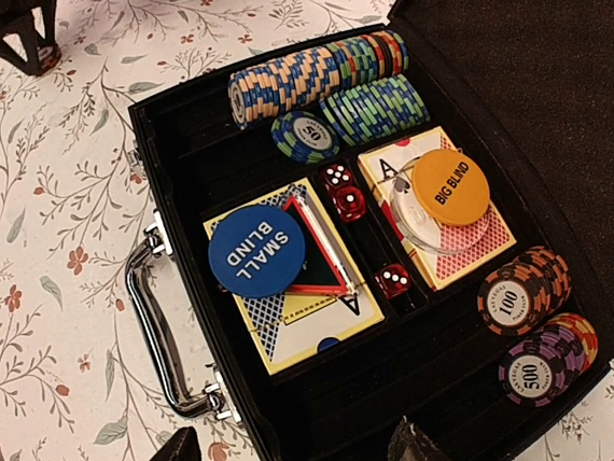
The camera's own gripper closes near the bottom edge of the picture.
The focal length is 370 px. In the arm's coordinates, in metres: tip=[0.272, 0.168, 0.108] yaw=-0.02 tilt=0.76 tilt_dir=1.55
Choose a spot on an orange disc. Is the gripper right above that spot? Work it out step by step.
Orange disc: at (451, 185)
Spot straight below the gripper: (298, 413)
Error right in the image ≈ 0.089 m
Error up in the image ≈ 0.115 m
Image right, in the arm's axes = (cos(yaw), sin(yaw)) = (cos(-0.02), sin(-0.02)) = (1.000, -0.020)
Image up, in the arm's axes = (-sin(yaw), cos(yaw)) = (0.020, 1.000)
Move = error right * image right + error up * image up = 0.089 * (1.000, -0.020) + 0.115 * (0.020, 1.000) = (0.091, 0.113) m
New position = tip + move = (0.272, 0.168) + (0.091, 0.113) = (0.363, 0.281) m
Length of the move = sqrt(0.091^2 + 0.113^2) = 0.145 m
Lined up (within 0.02 m)? 0.145 >= 0.02, so no
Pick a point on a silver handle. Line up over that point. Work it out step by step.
Silver handle: at (187, 406)
Spot straight below the gripper: (298, 413)
Error right in the image ≈ -0.058 m
Error up in the image ≈ 0.003 m
Image right, in the arm's axes = (cos(yaw), sin(yaw)) = (cos(-0.02), sin(-0.02)) = (1.000, -0.020)
Image up, in the arm's axes = (-sin(yaw), cos(yaw)) = (0.020, 1.000)
Move = error right * image right + error up * image up = -0.058 * (1.000, -0.020) + 0.003 * (0.020, 1.000) = (-0.058, 0.004) m
New position = tip + move = (0.272, 0.168) + (-0.058, 0.004) = (0.214, 0.172) m
Length of the move = sqrt((-0.058)^2 + 0.004^2) = 0.058 m
Already lined up (within 0.02 m)? 0.058 >= 0.02, so no
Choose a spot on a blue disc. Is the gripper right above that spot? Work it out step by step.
Blue disc: at (257, 250)
Spot straight below the gripper: (298, 413)
Error right in the image ≈ -0.018 m
Error up in the image ≈ 0.080 m
Image right, in the arm's axes = (cos(yaw), sin(yaw)) = (cos(-0.02), sin(-0.02)) = (1.000, -0.020)
Image up, in the arm's axes = (-sin(yaw), cos(yaw)) = (0.020, 1.000)
Move = error right * image right + error up * image up = -0.018 * (1.000, -0.020) + 0.080 * (0.020, 1.000) = (-0.016, 0.080) m
New position = tip + move = (0.272, 0.168) + (-0.016, 0.080) = (0.256, 0.248) m
Length of the move = sqrt((-0.016)^2 + 0.080^2) = 0.082 m
Lined up (within 0.02 m)? 0.082 >= 0.02, so no
